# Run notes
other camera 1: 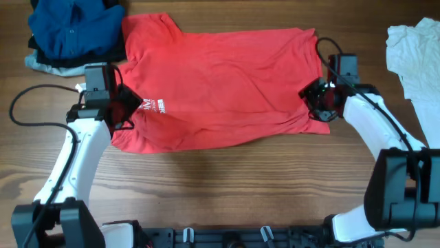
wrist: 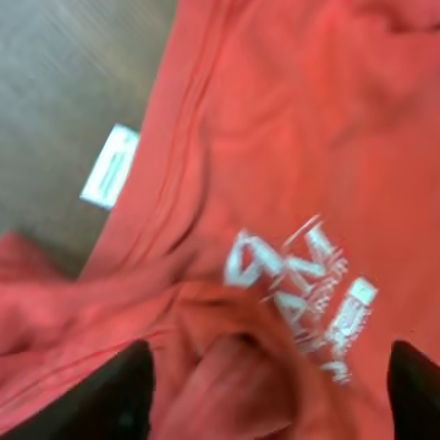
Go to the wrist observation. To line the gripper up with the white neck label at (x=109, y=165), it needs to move 3 in left.
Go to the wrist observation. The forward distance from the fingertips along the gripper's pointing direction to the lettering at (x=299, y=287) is 4 in.
